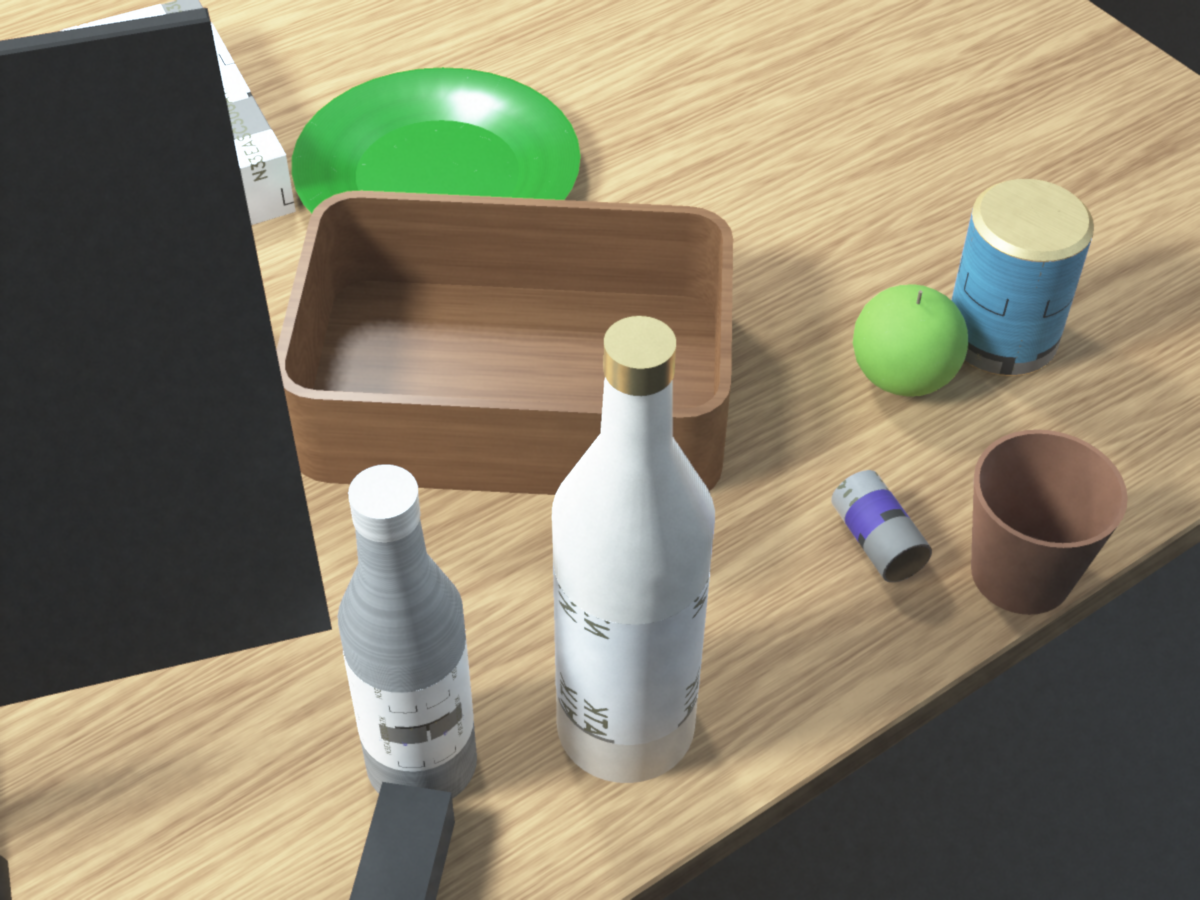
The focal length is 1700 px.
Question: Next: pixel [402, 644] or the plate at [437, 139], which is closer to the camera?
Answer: Pixel [402, 644] is in front.

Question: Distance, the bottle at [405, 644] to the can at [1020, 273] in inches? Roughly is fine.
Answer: It comes to 18 inches.

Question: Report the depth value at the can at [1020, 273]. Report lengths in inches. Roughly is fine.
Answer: Somewhere near 41 inches.

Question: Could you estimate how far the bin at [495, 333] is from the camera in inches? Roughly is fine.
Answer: It's 44 inches away.

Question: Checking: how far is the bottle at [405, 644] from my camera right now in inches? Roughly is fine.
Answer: Around 31 inches.

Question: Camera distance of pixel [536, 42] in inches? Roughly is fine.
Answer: Somewhere near 52 inches.

